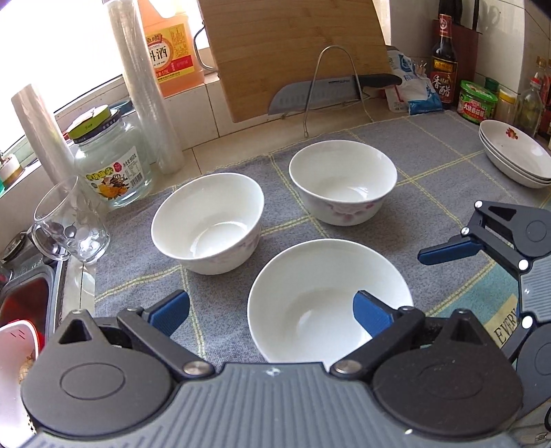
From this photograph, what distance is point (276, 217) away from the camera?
0.946ft

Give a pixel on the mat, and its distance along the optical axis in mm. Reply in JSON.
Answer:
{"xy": [447, 165], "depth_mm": 322}

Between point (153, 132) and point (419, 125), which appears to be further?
point (419, 125)

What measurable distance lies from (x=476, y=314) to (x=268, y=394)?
0.236 m

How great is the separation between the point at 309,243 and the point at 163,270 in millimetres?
165

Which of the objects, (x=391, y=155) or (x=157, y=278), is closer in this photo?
(x=157, y=278)

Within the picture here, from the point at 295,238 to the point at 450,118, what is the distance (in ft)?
1.607

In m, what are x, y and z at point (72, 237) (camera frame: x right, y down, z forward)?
(-0.247, 0.008, 0.246)

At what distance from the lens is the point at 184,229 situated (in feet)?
0.860

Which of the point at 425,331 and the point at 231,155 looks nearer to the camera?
the point at 425,331

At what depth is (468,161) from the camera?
327mm

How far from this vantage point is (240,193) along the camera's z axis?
0.263m

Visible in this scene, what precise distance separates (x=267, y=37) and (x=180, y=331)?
41.5 centimetres

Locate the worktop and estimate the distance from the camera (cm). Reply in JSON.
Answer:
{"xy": [241, 145], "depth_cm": 42.1}

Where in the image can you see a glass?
(69,227)

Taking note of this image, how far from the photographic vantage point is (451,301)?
191 mm

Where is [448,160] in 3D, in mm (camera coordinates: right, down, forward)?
(284, -115, 331)

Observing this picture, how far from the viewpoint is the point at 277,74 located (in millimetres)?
349

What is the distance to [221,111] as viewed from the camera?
426mm

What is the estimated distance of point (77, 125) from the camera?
24.6 centimetres

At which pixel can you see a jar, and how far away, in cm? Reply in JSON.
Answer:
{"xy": [113, 162], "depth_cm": 29.4}
